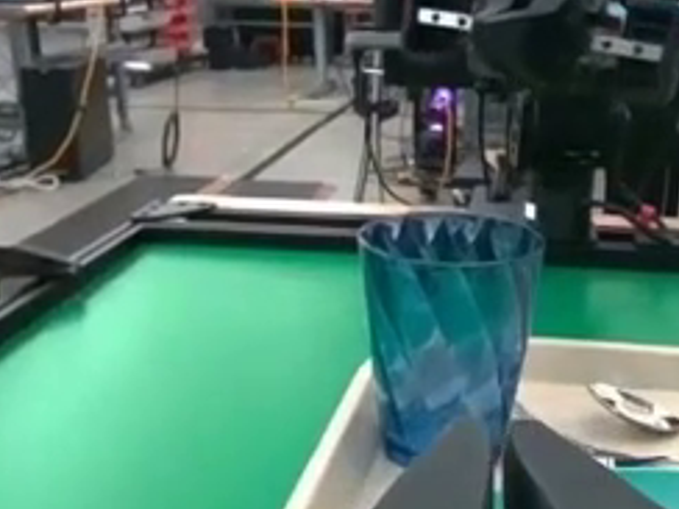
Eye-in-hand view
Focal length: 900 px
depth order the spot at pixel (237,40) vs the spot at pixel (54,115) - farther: spot at pixel (237,40)
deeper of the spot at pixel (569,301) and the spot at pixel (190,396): spot at pixel (569,301)
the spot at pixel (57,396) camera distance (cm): 53
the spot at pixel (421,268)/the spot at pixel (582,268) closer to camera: spot at pixel (421,268)
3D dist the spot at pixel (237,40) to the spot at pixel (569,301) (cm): 511
